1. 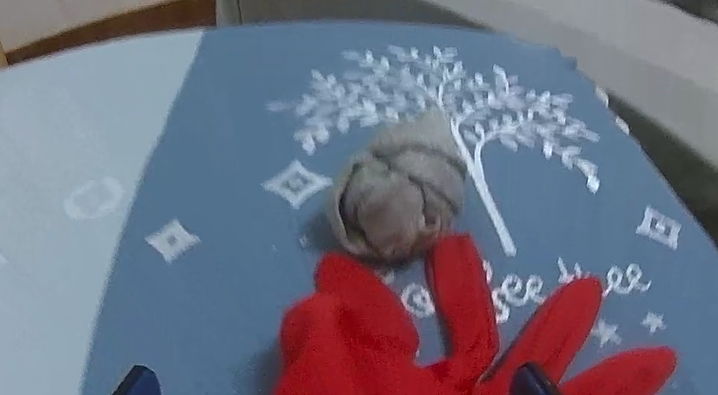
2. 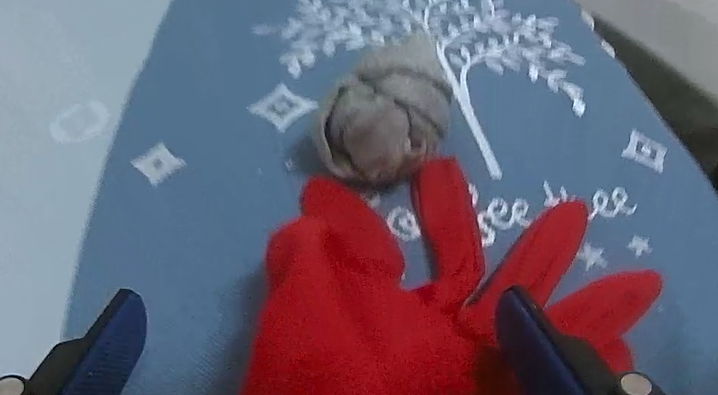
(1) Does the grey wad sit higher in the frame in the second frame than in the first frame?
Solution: yes
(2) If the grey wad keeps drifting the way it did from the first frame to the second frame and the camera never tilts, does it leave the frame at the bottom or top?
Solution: top
